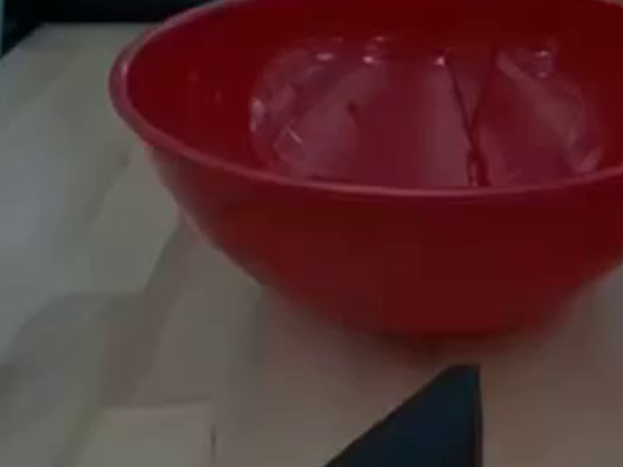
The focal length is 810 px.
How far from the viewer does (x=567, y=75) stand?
40.8 cm

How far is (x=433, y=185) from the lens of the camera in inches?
15.97

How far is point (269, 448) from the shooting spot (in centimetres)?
30.7

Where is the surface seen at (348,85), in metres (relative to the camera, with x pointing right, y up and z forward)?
(0.021, 0.076, 0.423)

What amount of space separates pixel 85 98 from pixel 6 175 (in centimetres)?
11.6

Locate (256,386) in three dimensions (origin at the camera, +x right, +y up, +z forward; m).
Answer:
(-0.020, -0.062, 0.338)

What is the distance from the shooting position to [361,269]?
0.279 meters

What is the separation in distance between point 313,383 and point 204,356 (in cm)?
5.2

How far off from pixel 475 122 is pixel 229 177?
191 millimetres

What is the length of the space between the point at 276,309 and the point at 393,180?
0.289ft

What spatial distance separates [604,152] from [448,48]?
0.353ft

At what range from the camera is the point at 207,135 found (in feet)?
1.221

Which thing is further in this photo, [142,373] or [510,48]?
[510,48]

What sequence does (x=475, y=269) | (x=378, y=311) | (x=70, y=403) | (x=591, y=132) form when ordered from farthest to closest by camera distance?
(x=591, y=132)
(x=70, y=403)
(x=378, y=311)
(x=475, y=269)

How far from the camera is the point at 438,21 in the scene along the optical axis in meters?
0.430

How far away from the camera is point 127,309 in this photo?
15.49 inches

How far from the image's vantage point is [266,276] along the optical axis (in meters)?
0.316

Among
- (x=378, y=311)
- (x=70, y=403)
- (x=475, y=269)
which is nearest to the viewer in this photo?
(x=475, y=269)

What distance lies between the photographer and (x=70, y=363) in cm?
36.4

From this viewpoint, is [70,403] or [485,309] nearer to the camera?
[485,309]

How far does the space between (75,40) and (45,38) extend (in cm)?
2.4

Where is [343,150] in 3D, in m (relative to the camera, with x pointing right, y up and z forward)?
(0.018, 0.042, 0.412)

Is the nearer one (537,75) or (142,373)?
(142,373)
